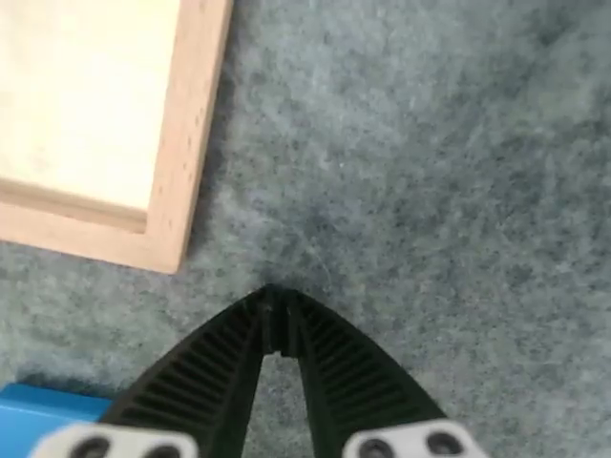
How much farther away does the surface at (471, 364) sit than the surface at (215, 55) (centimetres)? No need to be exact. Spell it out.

four centimetres

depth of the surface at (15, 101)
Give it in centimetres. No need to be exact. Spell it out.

ten centimetres

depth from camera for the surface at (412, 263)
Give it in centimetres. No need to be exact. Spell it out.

twelve centimetres

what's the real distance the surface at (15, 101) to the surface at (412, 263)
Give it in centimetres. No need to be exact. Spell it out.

ten centimetres

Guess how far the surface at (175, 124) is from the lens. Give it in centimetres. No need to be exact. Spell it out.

ten centimetres

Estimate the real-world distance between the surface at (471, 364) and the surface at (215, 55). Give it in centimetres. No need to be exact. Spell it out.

eleven centimetres

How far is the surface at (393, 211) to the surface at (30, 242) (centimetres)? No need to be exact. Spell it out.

nine centimetres

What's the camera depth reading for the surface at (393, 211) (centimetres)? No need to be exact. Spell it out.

eleven centimetres

